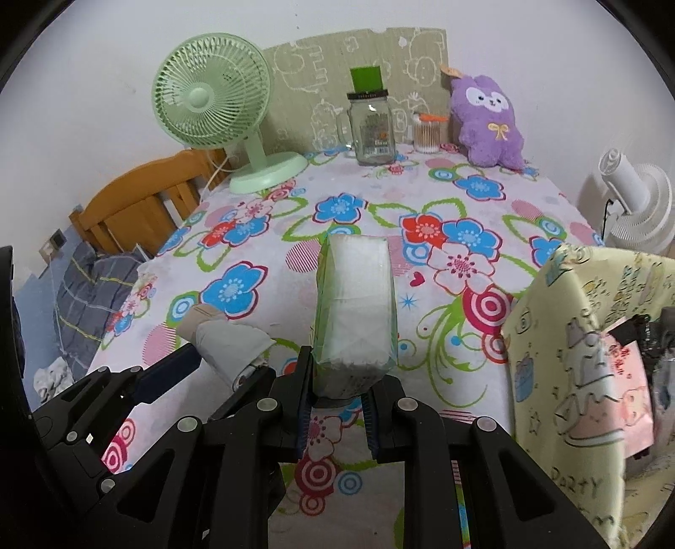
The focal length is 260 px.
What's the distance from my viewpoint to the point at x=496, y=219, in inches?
10.8 inches
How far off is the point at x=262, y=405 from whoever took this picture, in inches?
3.0 inches
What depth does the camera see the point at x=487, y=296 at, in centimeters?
20.4 centimeters
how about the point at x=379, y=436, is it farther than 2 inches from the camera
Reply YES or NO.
YES
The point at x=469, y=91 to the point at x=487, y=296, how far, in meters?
0.425 meters
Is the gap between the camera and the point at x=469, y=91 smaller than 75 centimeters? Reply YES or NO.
YES
